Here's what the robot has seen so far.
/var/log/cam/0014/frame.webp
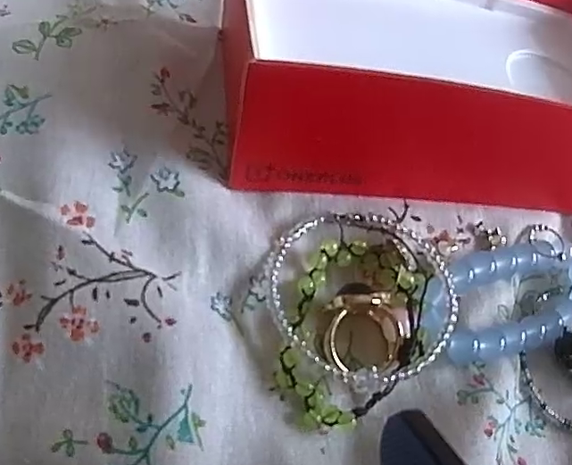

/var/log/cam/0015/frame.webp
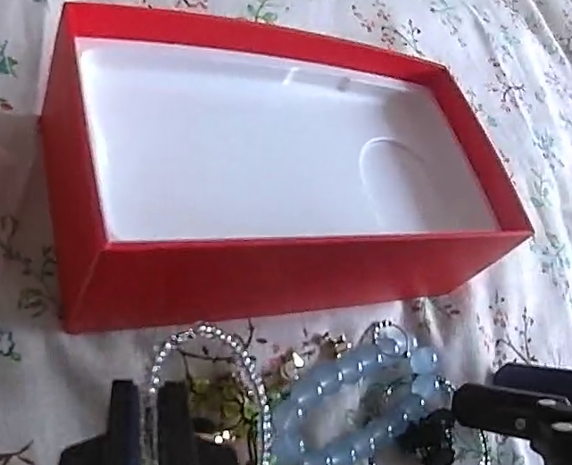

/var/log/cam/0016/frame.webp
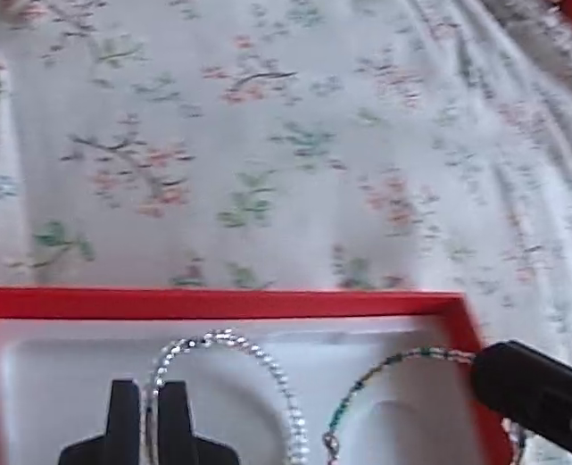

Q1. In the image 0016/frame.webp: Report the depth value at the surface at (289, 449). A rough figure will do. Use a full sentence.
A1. The photo places the surface at (289, 449) at a depth of 163 mm.

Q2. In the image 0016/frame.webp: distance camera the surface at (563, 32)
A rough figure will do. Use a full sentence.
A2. From where the picture was taken, the surface at (563, 32) is about 683 mm away.

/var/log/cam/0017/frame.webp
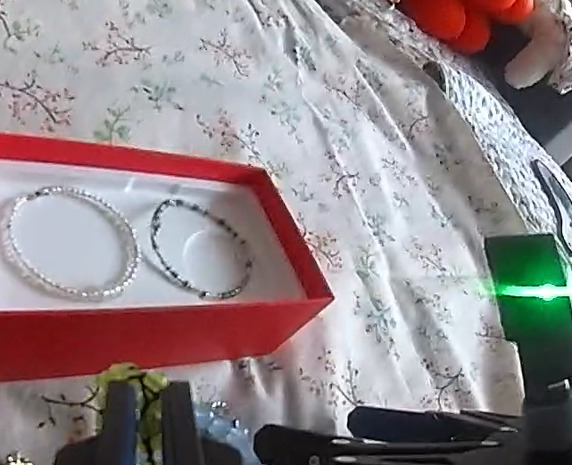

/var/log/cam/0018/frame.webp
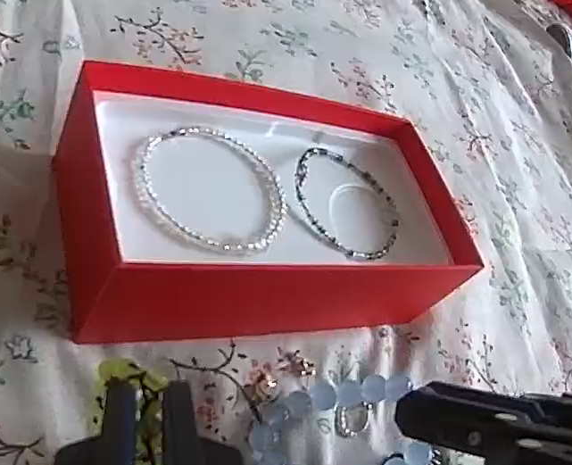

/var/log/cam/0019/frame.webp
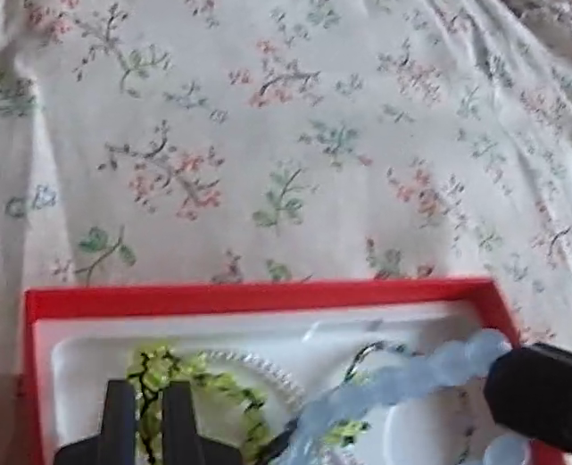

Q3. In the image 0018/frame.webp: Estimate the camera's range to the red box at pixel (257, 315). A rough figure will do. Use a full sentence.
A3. The camera sees the red box at pixel (257, 315) at a depth of 212 mm.

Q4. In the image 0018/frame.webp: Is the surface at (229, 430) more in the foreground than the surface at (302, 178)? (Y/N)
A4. Y

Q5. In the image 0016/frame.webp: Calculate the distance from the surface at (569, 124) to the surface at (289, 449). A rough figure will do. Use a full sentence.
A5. In the real scene, the surface at (569, 124) and the surface at (289, 449) are separated by 463 mm, point to point.

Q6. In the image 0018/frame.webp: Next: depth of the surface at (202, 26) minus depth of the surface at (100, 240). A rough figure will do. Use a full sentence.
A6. Subtracting the depth of the surface at (100, 240) from that of the surface at (202, 26) gives 162 mm.

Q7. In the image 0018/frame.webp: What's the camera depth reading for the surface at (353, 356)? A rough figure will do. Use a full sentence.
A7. Judging by eye, the surface at (353, 356) is 259 mm from the camera.

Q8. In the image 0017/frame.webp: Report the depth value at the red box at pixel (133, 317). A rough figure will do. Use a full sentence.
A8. The distance from the camera to the red box at pixel (133, 317) is 203 mm.

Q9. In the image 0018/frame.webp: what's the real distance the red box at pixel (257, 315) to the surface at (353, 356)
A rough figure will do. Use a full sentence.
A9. The distance from the red box at pixel (257, 315) to the surface at (353, 356) is 71 mm.

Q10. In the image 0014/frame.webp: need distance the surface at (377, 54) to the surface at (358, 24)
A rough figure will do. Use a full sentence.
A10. The vector from the surface at (377, 54) to the surface at (358, 24) has a length of 17 mm.

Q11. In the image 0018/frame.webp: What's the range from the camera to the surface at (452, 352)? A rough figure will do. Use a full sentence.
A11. Along the camera's viewing axis, the surface at (452, 352) is 291 mm out.

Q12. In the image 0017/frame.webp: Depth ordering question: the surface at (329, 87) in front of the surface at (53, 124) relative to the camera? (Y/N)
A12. N

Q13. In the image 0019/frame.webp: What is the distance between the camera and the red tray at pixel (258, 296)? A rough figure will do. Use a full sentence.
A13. In camera coordinates, the red tray at pixel (258, 296) has a depth of 166 mm.

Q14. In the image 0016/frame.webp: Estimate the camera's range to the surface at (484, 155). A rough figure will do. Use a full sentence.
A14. The surface at (484, 155) has a depth from the camera of 389 mm.

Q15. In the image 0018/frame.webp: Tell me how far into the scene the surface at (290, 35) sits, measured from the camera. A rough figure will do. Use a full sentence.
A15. The camera is separated from the surface at (290, 35) by 371 mm.

